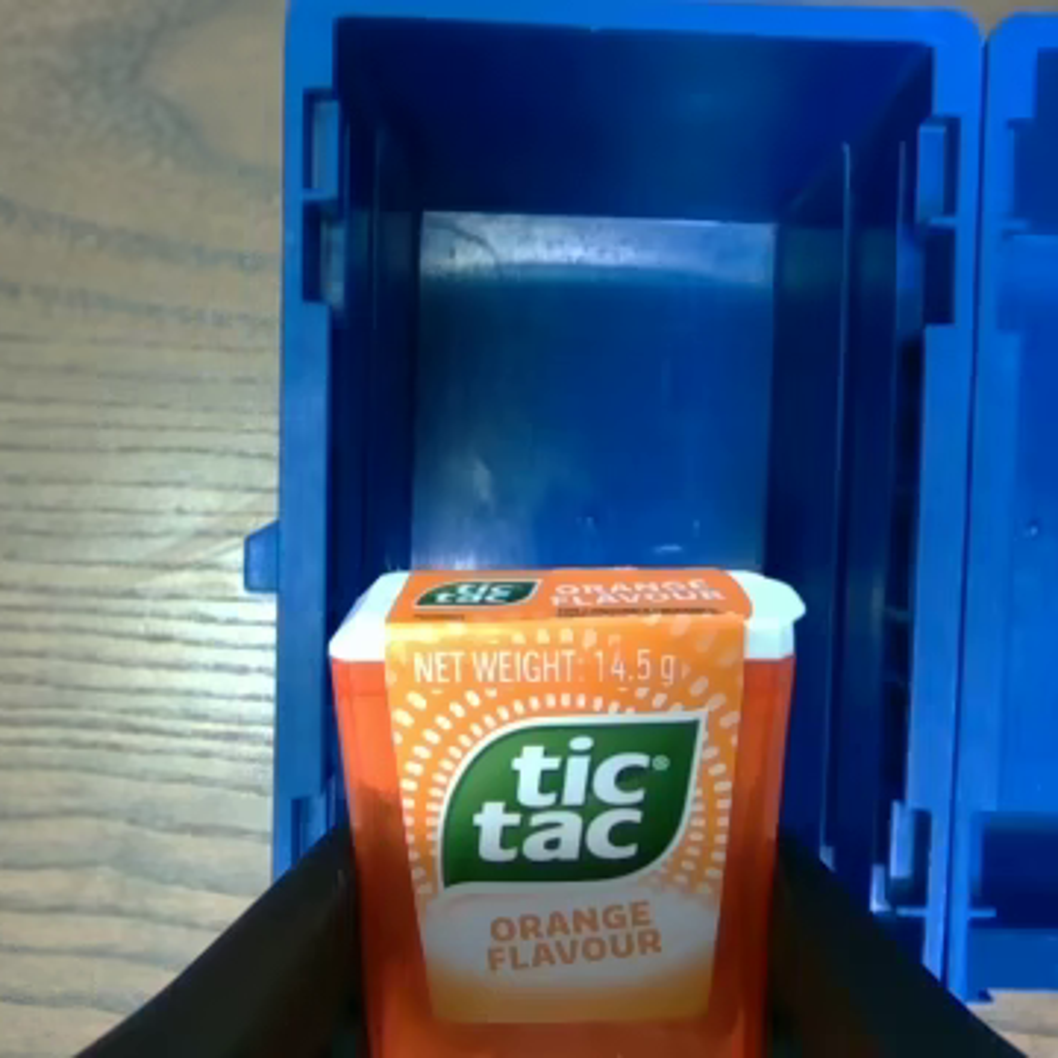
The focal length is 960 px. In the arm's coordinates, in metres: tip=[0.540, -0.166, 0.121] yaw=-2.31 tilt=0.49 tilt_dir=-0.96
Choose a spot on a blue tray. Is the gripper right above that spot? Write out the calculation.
Blue tray: pixel (310, 442)
Going straight down, the gripper lands at: (549, 884)
Gap right in the image ~ -0.032 m
Gap up in the image ~ 0.048 m
Image right, in the arm's axes = (cos(yaw), sin(yaw)) = (cos(-2.31), sin(-2.31)) = (-0.674, -0.739)
Image up, in the arm's axes = (-sin(yaw), cos(yaw)) = (0.739, -0.674)
Move = gap right * image right + gap up * image up = -0.032 * (-0.674, -0.739) + 0.048 * (0.739, -0.674) = (0.057, -0.009) m
Goal = tip + move = (0.540, -0.166) + (0.057, -0.009) = (0.597, -0.175) m
Length of the move = sqrt(0.057**2 + (-0.009)**2) = 0.058 m
Lined up (within 0.02 m)? 0.058 >= 0.02, so no
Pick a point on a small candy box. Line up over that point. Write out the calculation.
Small candy box: pixel (574, 809)
Going straight down, the gripper lands at: (549, 884)
Gap right in the image ~ 0.001 m
Gap up in the image ~ 0.013 m
Image right, in the arm's axes = (cos(yaw), sin(yaw)) = (cos(-2.31), sin(-2.31)) = (-0.674, -0.739)
Image up, in the arm's axes = (-sin(yaw), cos(yaw)) = (0.739, -0.674)
Move = gap right * image right + gap up * image up = 0.001 * (-0.674, -0.739) + 0.013 * (0.739, -0.674) = (0.009, -0.010) m
Goal = tip + move = (0.540, -0.166) + (0.009, -0.010) = (0.549, -0.176) m
Length of the move = sqrt(0.009**2 + (-0.010)**2) = 0.013 m
Lined up before the move (within 0.02 m)? 0.013 < 0.02, so yes
